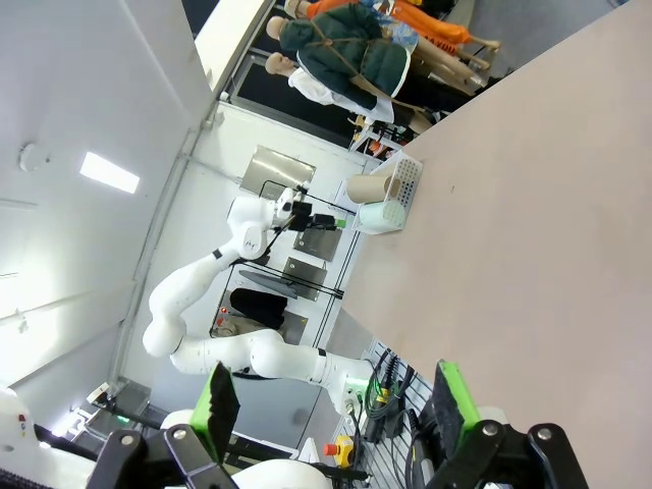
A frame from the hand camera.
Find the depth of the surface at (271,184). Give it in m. 4.415 metres
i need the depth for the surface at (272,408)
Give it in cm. 398.9 centimetres
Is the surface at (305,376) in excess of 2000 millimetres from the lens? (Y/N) N
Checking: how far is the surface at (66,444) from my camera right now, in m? 0.306 metres
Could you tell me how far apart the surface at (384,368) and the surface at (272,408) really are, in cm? 336.6 centimetres
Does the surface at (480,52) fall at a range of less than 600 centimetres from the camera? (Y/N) Y
